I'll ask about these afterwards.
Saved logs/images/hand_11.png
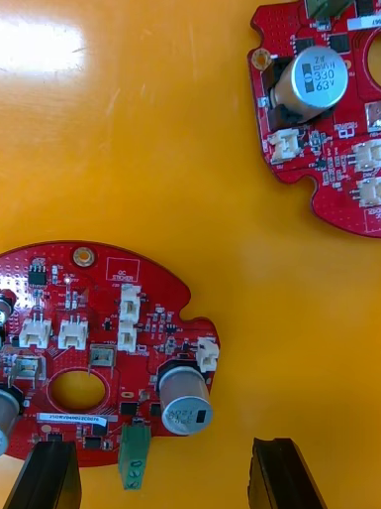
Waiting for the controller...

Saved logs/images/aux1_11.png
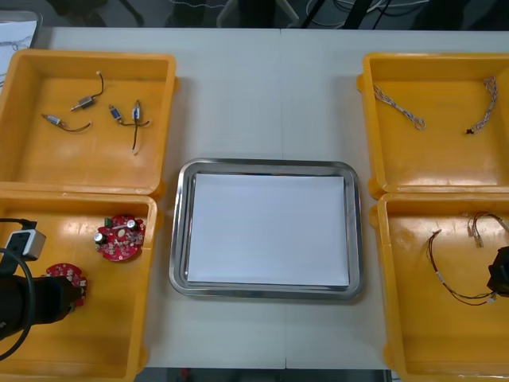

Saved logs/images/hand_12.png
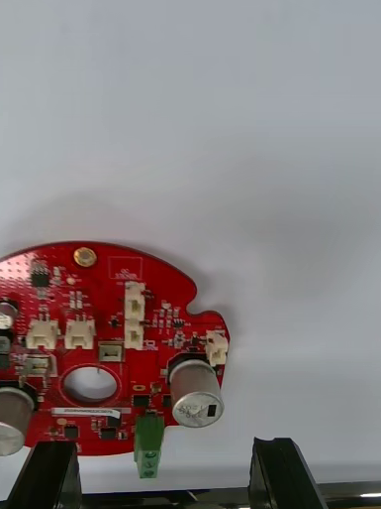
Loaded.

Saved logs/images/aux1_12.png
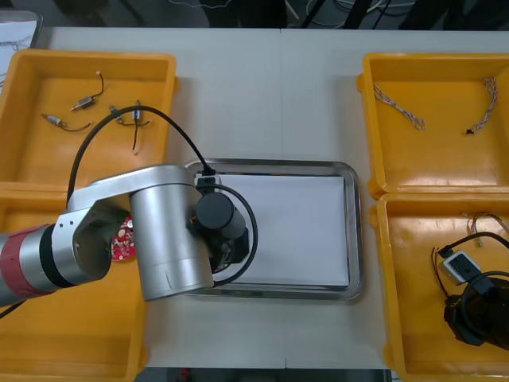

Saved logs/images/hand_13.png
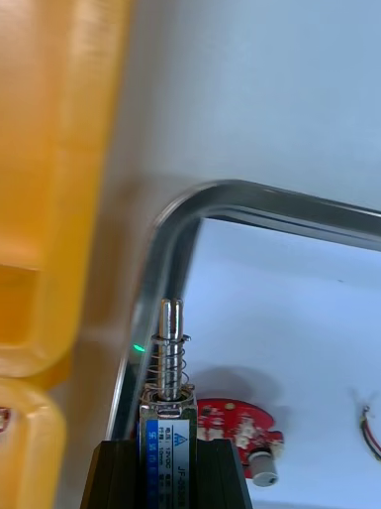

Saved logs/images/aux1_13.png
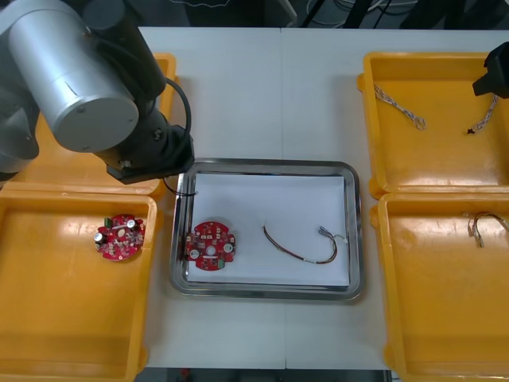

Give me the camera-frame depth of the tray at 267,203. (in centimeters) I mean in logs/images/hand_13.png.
Roughly 18.0 centimetres
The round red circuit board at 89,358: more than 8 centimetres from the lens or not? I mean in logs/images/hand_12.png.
Yes
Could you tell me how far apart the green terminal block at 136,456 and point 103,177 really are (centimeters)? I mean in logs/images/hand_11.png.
Roughly 9.4 centimetres
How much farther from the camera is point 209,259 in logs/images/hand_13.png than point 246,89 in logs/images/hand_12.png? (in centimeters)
9.6 centimetres
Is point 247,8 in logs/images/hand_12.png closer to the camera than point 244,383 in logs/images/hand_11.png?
Yes
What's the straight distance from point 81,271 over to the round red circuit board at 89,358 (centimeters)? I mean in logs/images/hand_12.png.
Roughly 3.3 centimetres
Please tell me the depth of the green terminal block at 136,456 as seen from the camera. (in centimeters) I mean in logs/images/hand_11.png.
Roughly 13.0 centimetres
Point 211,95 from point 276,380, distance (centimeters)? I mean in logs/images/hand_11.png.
Roughly 10.5 centimetres
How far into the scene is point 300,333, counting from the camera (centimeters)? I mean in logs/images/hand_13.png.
Roughly 23.7 centimetres
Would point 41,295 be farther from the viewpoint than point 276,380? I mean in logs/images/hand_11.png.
No
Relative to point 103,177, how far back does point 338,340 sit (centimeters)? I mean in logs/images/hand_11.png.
Roughly 3.0 centimetres
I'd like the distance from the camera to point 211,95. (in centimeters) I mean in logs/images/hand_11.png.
Roughly 12.2 centimetres
